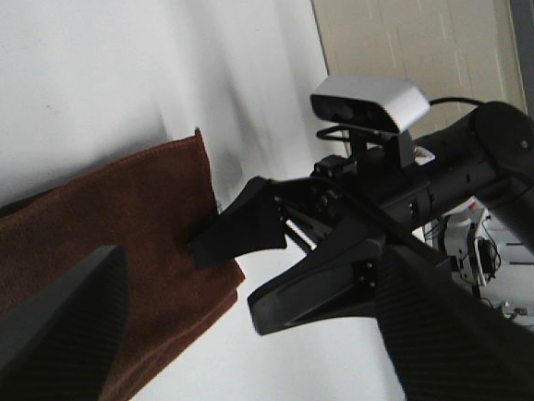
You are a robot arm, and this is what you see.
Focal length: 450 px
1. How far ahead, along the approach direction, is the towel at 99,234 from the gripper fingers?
13.1 cm
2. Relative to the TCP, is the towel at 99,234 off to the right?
No
